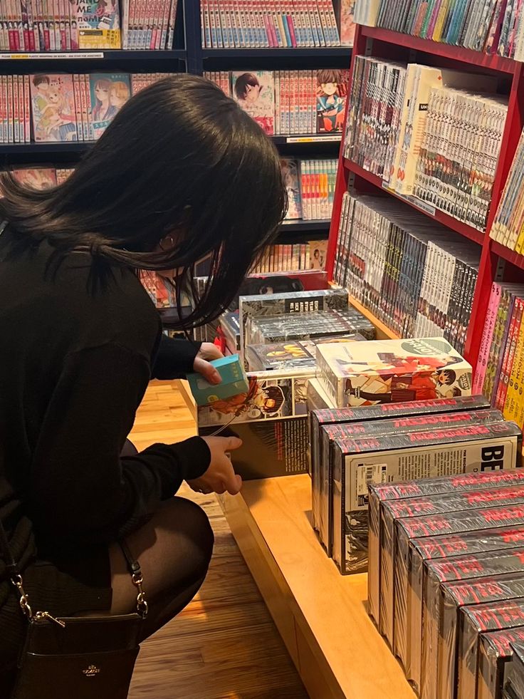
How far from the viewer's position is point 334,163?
11.8 ft

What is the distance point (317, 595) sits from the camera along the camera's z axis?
4.72 feet

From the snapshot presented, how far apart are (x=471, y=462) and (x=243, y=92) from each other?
2339mm

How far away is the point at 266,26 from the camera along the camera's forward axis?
3338mm

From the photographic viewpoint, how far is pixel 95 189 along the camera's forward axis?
1278mm

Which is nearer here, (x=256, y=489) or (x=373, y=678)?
(x=373, y=678)

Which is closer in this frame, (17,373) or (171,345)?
(17,373)

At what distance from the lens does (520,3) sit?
1.55 m

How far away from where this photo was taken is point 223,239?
1.29 m

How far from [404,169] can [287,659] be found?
115cm

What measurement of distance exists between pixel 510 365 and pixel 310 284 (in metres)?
0.89

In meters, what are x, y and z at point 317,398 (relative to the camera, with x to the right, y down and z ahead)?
(0.11, 0.10, 1.71)

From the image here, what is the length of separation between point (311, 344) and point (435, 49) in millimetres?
722

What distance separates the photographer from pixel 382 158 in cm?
220

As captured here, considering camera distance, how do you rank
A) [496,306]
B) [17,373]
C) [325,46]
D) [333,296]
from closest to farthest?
1. [17,373]
2. [496,306]
3. [333,296]
4. [325,46]

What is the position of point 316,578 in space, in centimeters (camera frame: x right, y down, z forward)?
(10, 40, 148)

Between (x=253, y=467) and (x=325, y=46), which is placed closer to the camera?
(x=253, y=467)

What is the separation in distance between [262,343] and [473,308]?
1.78 feet

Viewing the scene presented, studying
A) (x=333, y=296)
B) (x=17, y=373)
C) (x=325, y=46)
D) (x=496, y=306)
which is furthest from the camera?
(x=325, y=46)

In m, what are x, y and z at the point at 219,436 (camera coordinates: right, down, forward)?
(-0.08, 0.17, 1.69)

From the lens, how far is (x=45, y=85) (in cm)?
327

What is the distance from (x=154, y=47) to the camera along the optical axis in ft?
10.7

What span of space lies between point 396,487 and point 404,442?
0.14 metres
